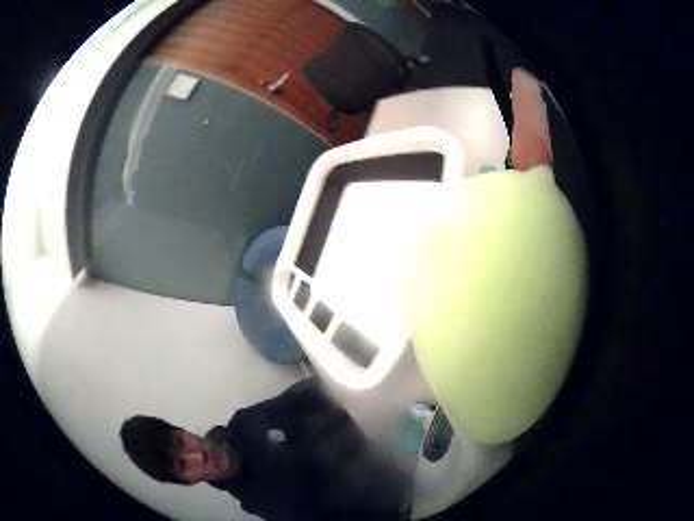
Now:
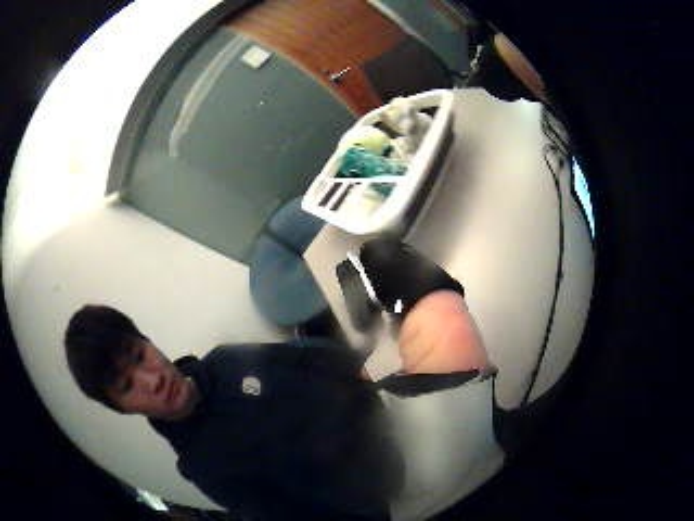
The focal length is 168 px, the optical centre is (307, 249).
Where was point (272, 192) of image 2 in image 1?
[237, 222]
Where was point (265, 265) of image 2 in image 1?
[251, 305]
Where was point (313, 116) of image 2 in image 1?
[259, 134]
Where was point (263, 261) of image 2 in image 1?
[248, 301]
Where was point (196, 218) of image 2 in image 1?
[167, 272]
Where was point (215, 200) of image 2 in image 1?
[181, 250]
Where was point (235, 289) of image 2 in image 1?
[227, 335]
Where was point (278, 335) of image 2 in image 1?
[285, 366]
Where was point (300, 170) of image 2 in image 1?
[259, 196]
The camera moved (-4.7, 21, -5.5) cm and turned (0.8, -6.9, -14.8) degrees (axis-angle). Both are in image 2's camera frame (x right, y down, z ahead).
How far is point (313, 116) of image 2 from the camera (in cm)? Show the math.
In image 1: (259, 134)
Lens distortion: too large to triangulate
Depth ≈ 112.0 cm
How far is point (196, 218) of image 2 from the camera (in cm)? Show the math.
In image 1: (167, 272)
Lens distortion: too large to triangulate
Depth ≈ 135.2 cm
